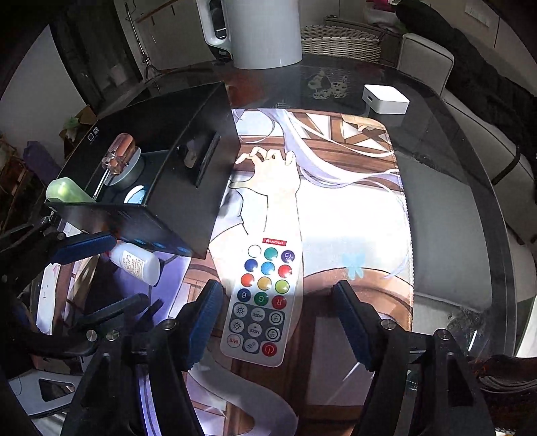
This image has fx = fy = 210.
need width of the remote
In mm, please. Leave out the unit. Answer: 39
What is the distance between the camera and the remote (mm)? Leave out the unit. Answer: 119
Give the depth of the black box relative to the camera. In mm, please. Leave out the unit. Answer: 100
